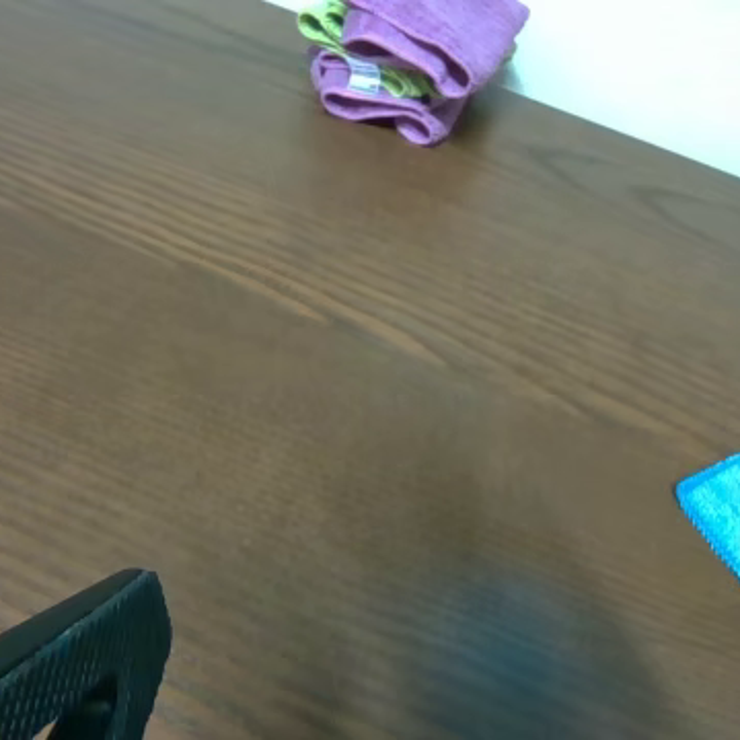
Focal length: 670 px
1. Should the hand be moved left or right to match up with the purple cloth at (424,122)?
Left.
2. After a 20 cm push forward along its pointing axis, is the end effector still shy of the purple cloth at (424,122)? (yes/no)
Yes.
